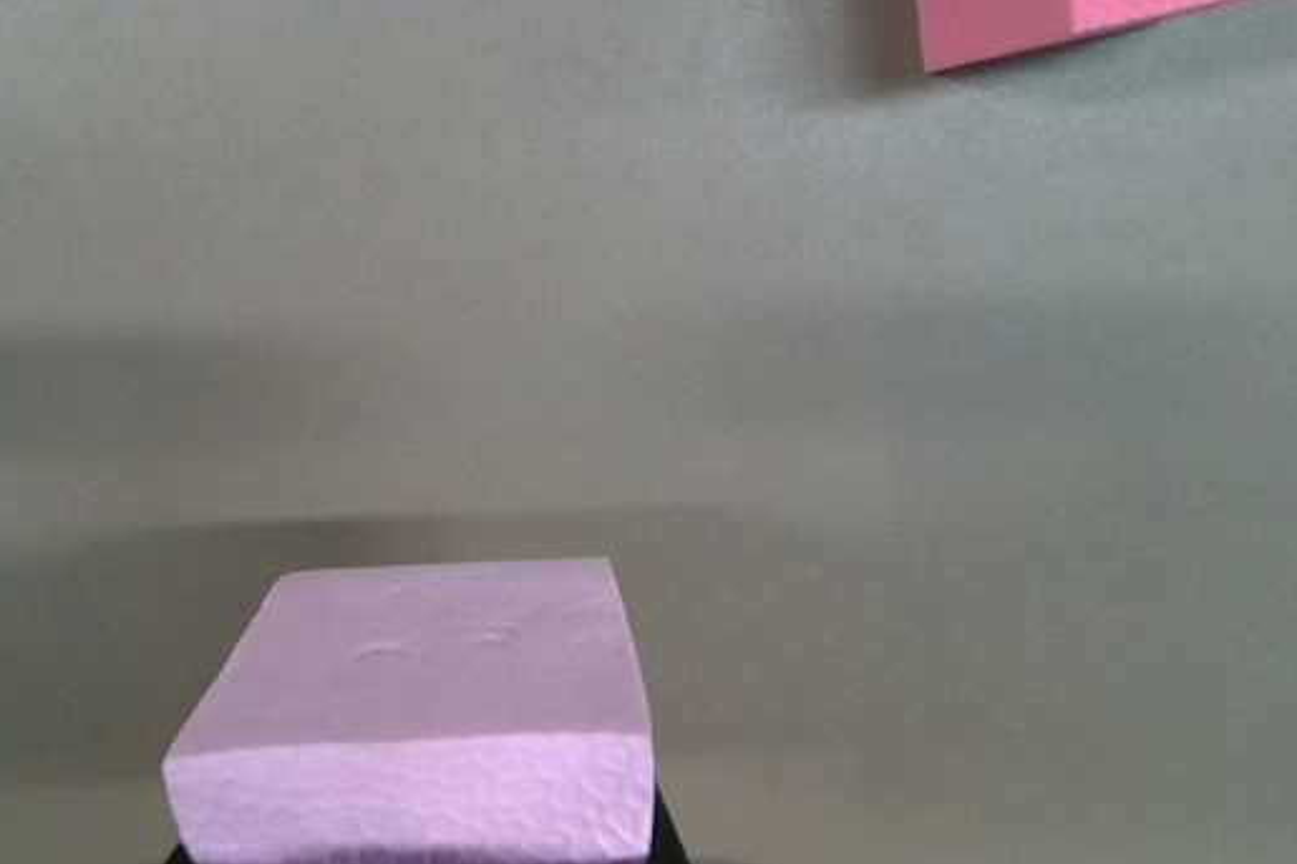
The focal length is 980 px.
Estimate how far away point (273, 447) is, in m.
0.247
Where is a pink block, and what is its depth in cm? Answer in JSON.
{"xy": [409, 774], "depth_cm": 11.2}
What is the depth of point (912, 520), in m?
0.256
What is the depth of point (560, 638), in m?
0.137
